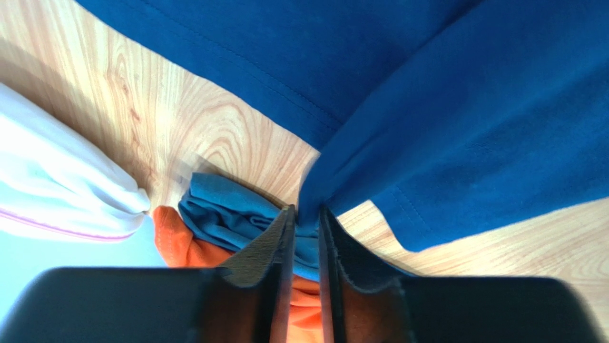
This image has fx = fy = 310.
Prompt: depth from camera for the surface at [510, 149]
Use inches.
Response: The depth is 5in.

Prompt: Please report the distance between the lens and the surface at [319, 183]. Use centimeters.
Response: It's roughly 15cm from the lens.

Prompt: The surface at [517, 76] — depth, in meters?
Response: Around 0.10m.

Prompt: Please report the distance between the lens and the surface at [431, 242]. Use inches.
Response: The camera is 7in from the surface at [431, 242].

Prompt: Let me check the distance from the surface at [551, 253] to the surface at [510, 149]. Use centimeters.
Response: About 8cm, straight-line.

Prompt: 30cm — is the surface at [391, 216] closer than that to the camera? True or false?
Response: True

